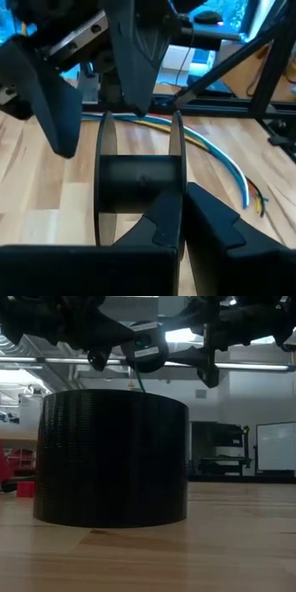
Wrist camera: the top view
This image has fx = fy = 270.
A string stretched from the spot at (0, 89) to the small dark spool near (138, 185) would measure 0.141 m.
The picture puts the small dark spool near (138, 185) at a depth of 0.114 m.
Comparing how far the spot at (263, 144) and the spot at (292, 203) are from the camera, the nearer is the spot at (292, 203).
